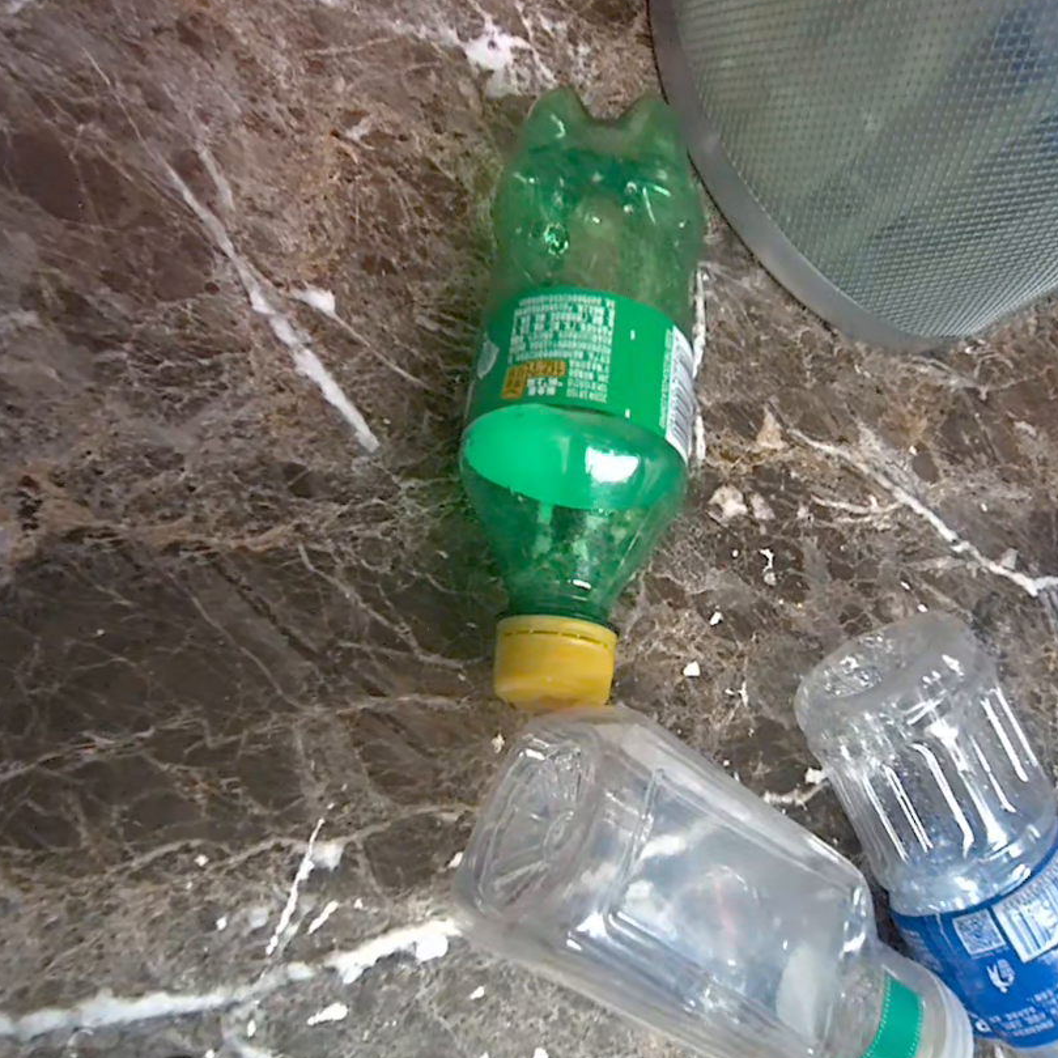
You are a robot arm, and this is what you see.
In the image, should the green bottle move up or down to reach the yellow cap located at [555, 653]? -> down
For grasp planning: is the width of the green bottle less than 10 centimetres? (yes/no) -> yes
